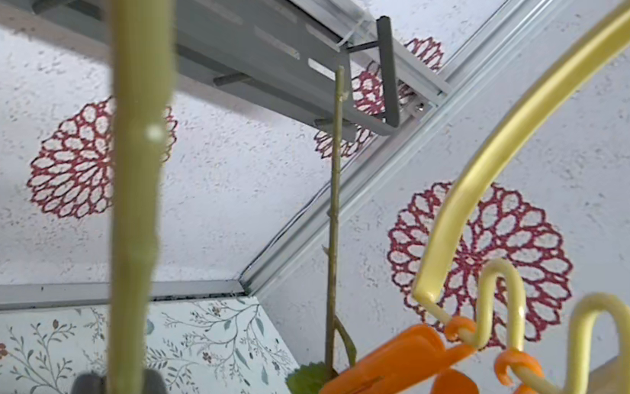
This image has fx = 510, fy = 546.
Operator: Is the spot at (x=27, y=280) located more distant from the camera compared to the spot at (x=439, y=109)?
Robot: No
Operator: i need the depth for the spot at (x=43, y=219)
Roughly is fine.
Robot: 0.50 m
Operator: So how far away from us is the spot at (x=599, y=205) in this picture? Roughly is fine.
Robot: 0.78 m
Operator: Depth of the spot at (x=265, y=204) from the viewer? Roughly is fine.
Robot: 0.80 m
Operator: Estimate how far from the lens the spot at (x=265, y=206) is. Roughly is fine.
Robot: 0.80 m
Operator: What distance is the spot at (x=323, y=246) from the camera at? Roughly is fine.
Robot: 0.90 m
